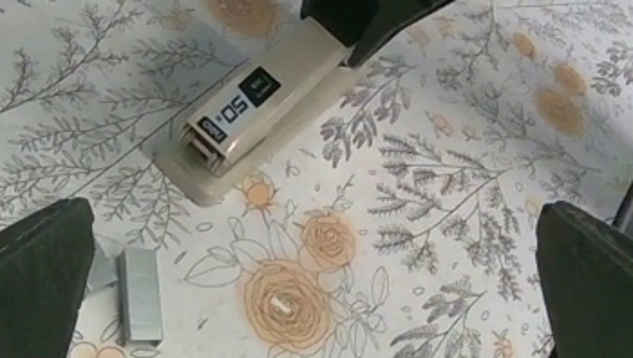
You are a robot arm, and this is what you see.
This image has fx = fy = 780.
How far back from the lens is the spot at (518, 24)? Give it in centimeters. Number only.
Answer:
53.8
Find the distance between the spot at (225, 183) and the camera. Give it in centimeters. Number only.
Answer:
33.4
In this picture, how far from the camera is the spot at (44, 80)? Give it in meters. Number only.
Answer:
0.330
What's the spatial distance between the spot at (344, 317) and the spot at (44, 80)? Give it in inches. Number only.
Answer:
6.4
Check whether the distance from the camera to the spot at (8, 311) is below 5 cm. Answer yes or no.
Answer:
no
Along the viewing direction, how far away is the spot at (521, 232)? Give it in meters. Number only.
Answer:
0.419
